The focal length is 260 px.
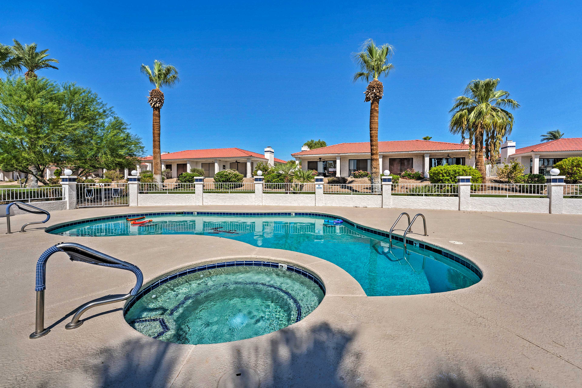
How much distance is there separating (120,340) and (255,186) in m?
13.1

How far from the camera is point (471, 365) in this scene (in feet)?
6.83

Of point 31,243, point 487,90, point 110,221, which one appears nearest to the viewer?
point 31,243

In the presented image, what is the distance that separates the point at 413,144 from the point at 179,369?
102 feet

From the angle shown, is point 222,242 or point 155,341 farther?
point 222,242

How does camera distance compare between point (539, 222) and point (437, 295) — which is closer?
point (437, 295)

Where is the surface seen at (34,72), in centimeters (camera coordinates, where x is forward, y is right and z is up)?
(1870, -1840, 870)

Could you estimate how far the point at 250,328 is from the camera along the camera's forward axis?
10.8ft

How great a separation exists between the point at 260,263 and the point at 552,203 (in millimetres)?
13786

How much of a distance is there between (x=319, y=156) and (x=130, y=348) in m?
27.8

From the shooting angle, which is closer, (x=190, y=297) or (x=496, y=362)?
(x=496, y=362)

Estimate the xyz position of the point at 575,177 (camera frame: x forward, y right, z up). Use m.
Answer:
(19.06, 20.81, 1.18)

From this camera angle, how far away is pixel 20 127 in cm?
1546

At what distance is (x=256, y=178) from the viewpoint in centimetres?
1532

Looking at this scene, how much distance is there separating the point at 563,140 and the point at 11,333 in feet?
134

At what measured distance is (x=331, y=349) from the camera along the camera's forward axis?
228 centimetres

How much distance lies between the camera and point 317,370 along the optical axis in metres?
2.03

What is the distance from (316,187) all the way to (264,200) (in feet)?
10.5

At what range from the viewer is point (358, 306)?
10.1 feet

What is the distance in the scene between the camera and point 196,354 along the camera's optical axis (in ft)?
7.38

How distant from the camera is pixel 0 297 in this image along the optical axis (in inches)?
132

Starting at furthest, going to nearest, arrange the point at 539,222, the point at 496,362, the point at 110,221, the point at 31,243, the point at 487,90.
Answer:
the point at 487,90
the point at 110,221
the point at 539,222
the point at 31,243
the point at 496,362

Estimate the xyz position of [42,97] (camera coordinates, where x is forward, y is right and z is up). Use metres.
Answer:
(16.25, -15.52, 6.02)
